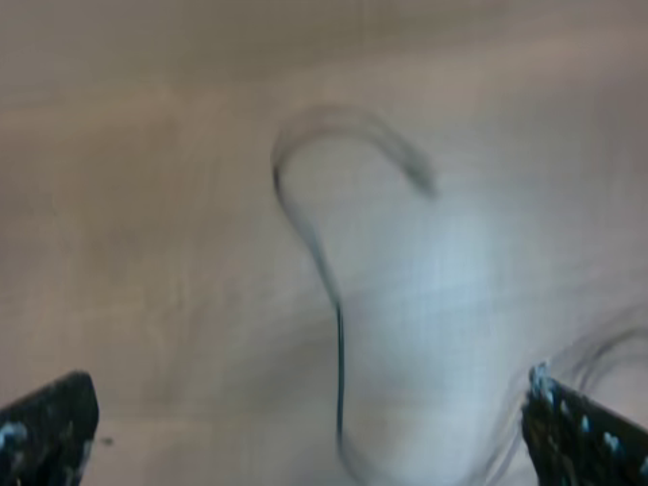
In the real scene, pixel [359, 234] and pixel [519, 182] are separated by 165 mm, point to point.
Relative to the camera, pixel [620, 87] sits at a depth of 445 mm.
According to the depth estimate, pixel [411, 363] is 413 mm from the camera.
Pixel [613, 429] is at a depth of 71 mm.
